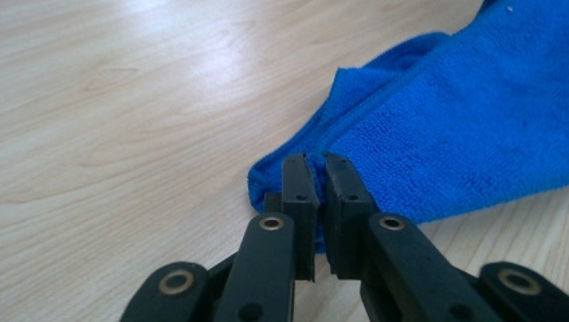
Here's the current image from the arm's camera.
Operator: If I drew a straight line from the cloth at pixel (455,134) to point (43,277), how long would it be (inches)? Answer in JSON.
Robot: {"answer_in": 7.1}
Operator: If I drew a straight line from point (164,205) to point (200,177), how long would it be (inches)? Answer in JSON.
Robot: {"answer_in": 0.8}
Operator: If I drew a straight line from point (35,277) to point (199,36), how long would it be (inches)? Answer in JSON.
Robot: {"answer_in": 6.8}
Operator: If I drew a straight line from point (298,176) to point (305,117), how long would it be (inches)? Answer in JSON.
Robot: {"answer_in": 3.5}
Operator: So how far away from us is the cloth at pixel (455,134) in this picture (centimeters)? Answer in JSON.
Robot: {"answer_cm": 13.4}
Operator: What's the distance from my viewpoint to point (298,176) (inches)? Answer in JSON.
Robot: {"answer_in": 3.5}
